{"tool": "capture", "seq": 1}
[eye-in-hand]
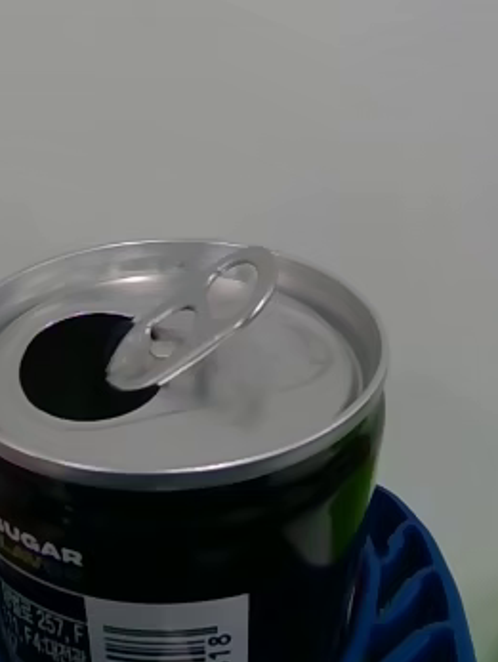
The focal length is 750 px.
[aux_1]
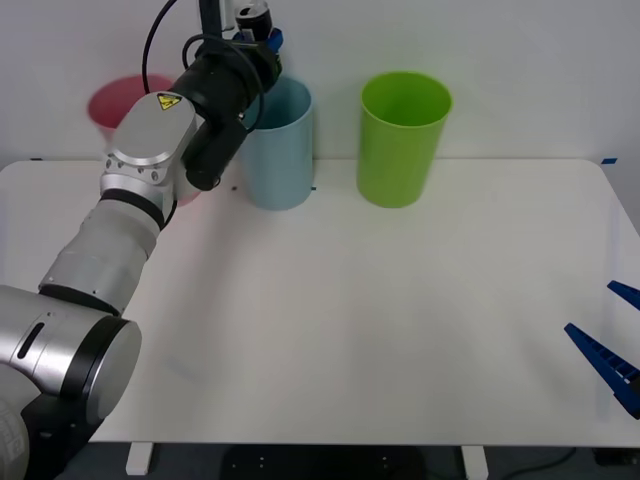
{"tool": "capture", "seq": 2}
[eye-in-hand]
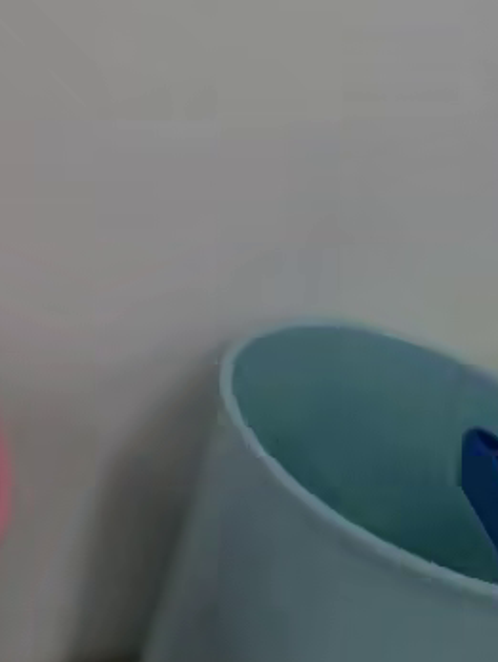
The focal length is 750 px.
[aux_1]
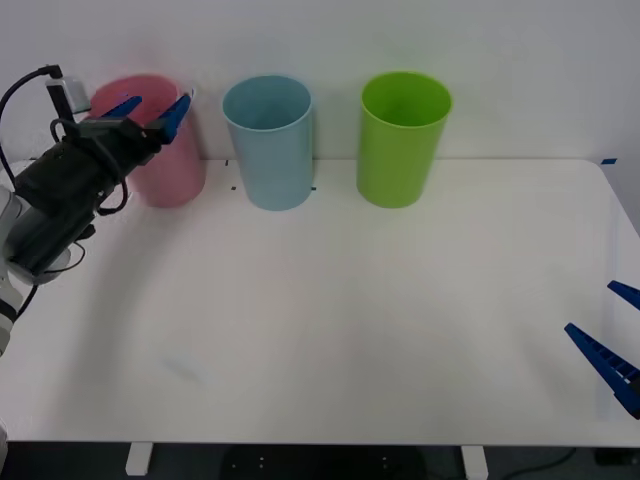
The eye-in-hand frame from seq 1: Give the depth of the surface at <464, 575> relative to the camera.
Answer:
30.1 cm.
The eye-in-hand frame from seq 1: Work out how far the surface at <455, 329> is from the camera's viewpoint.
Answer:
24.1 cm.
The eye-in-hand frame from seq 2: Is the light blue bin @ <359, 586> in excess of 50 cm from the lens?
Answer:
No.
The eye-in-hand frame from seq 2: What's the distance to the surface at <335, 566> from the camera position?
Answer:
24.2 cm.
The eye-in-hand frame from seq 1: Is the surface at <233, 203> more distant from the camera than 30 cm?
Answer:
No.
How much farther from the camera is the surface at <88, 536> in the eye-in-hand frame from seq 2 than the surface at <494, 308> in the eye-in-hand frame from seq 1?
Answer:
13.6 cm.
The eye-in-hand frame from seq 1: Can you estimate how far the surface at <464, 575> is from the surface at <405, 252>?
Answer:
14.4 cm.
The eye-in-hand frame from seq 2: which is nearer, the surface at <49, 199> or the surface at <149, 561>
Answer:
The surface at <49, 199>.
